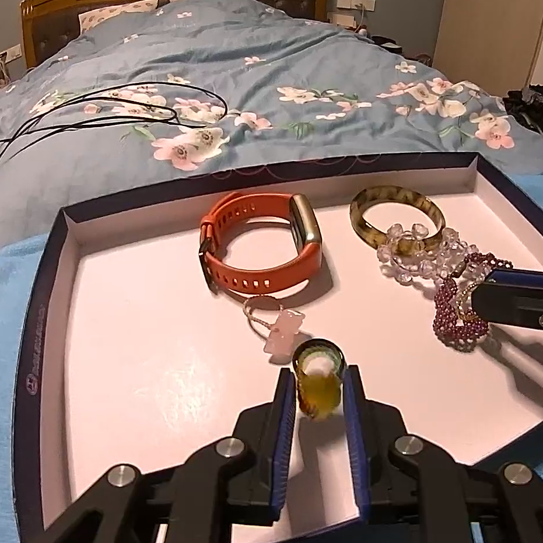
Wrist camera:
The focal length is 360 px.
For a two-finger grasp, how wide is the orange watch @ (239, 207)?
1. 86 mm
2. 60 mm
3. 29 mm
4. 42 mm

2.

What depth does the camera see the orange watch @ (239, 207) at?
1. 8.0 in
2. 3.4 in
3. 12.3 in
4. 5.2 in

1.

